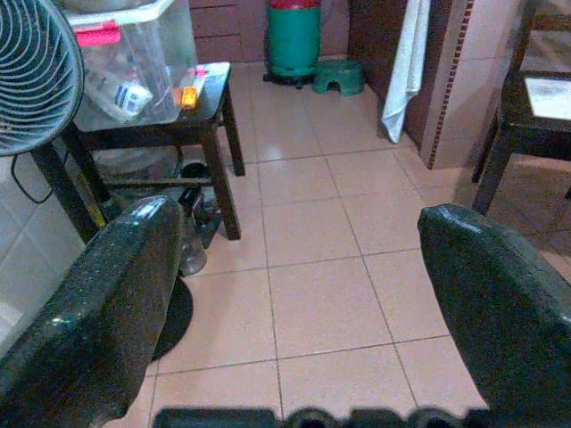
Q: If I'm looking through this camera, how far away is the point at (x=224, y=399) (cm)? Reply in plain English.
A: It's about 76.5 cm away.
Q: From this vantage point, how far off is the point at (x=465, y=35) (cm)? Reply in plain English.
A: Estimated at 101.9 cm.
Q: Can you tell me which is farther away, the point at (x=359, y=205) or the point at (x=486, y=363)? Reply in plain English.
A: The point at (x=359, y=205) is farther.
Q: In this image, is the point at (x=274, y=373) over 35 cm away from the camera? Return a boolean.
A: True
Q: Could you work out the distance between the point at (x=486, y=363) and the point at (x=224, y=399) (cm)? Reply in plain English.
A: About 80.4 cm.
